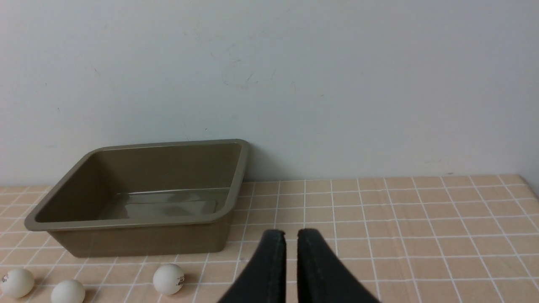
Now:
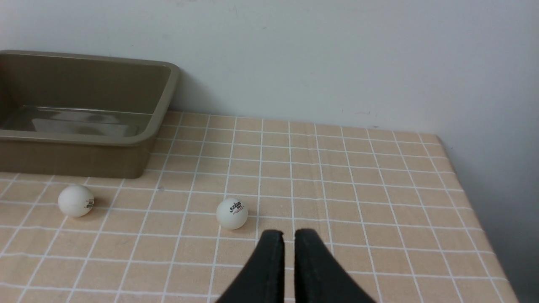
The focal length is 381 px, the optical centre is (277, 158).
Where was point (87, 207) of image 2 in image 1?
[179, 284]
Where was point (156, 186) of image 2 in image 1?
[238, 257]
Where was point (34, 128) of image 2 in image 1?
[127, 214]
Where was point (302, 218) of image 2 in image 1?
[386, 280]
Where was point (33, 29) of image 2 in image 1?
[123, 127]
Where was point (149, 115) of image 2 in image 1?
[226, 189]
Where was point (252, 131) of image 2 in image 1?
[322, 192]
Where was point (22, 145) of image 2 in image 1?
[121, 231]
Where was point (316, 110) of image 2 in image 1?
[383, 164]
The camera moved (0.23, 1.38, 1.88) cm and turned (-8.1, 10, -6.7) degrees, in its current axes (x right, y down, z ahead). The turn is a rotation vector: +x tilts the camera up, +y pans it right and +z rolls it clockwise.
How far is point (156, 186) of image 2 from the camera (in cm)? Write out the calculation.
Match in image 1: (238, 257)
Lens distortion: small
Without the rotation = (238, 257) rotated by (8.1, -10, 6.7) degrees = (162, 195)
Disparity in y = 195 - 186 = 9 px, too small to triangulate
Depth by eye: about 53.8 cm
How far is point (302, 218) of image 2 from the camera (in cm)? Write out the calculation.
Match in image 1: (386, 280)
Lens distortion: small
Without the rotation = (386, 280) rotated by (8.1, -10, 6.7) degrees = (304, 227)
Disparity in y = 227 - 218 = 9 px, too small to triangulate
Depth by eye: about 51.6 cm
